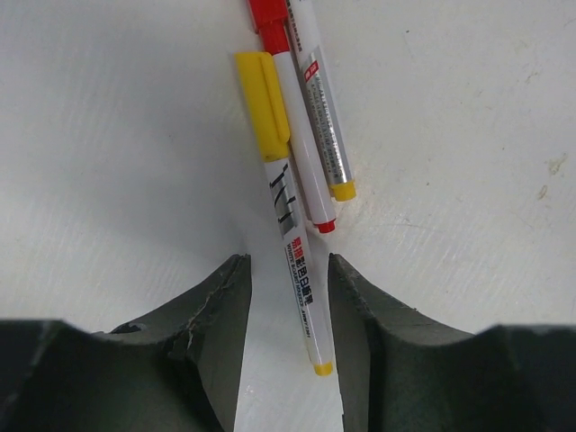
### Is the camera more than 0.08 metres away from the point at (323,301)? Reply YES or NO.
YES

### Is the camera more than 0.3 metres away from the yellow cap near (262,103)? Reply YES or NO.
NO

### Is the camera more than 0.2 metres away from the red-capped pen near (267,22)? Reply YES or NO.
NO

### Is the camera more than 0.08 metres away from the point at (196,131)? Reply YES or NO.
YES

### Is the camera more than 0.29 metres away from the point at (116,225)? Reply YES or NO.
NO

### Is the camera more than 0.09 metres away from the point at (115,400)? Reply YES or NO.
NO

